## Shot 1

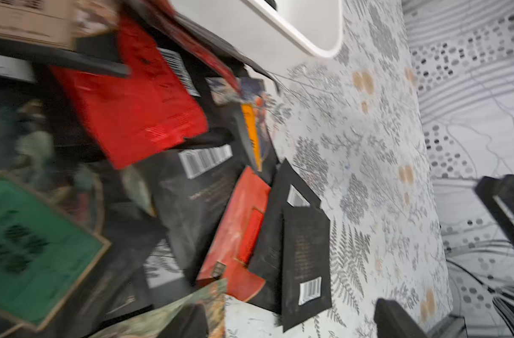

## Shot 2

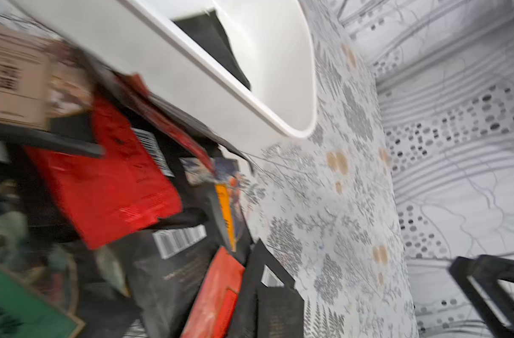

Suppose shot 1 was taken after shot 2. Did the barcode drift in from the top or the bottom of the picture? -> the bottom
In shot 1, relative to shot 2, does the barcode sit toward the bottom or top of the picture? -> top
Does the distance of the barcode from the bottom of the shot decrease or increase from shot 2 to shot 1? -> increase
